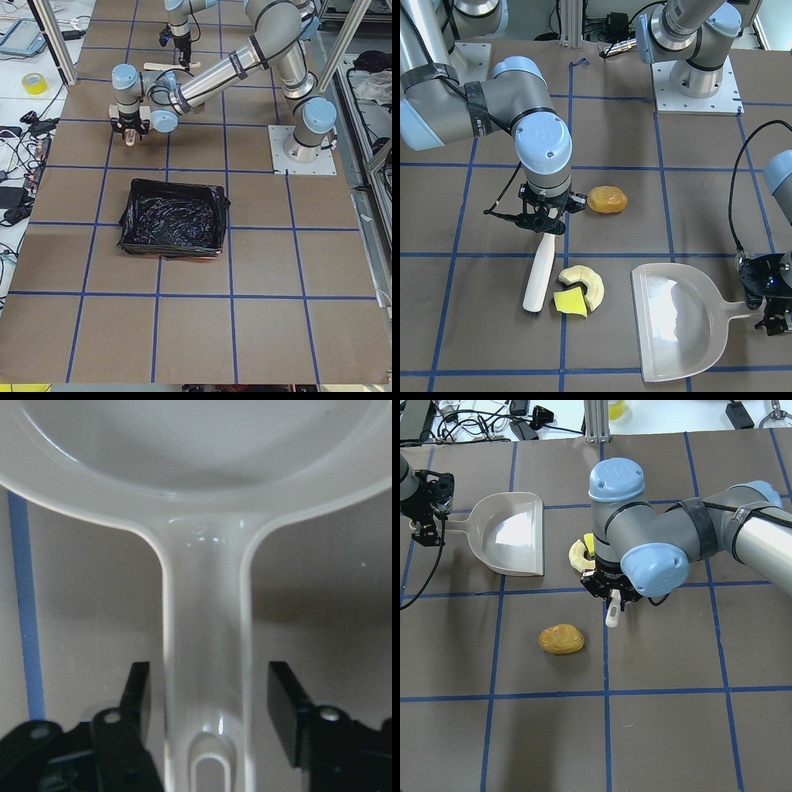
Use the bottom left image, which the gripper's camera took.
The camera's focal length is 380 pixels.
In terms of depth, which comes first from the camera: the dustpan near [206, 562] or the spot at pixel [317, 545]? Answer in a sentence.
Between the dustpan near [206, 562] and the spot at pixel [317, 545], the one that comes first in depth is the dustpan near [206, 562].
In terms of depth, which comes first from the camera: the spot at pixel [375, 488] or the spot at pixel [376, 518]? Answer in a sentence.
Between the spot at pixel [375, 488] and the spot at pixel [376, 518], the one that comes first in depth is the spot at pixel [375, 488].
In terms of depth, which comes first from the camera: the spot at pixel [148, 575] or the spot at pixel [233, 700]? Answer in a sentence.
Between the spot at pixel [148, 575] and the spot at pixel [233, 700], the one that comes first in depth is the spot at pixel [233, 700].
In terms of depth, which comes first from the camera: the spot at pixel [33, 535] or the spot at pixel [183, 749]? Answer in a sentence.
Between the spot at pixel [33, 535] and the spot at pixel [183, 749], the one that comes first in depth is the spot at pixel [183, 749].
